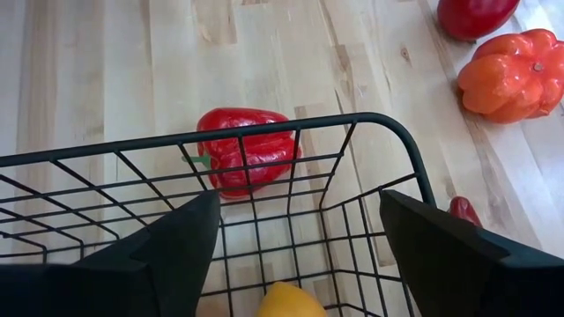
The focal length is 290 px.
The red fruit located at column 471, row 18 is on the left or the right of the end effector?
Right
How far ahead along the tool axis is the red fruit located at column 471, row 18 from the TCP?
Approx. 204 mm
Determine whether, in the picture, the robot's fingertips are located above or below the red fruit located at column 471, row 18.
Below
